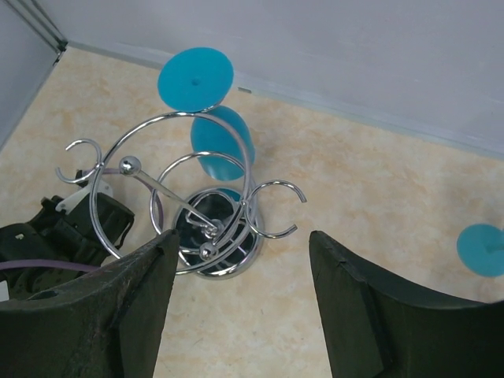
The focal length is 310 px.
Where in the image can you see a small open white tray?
no small open white tray in view
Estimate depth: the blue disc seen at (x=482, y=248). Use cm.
43.4
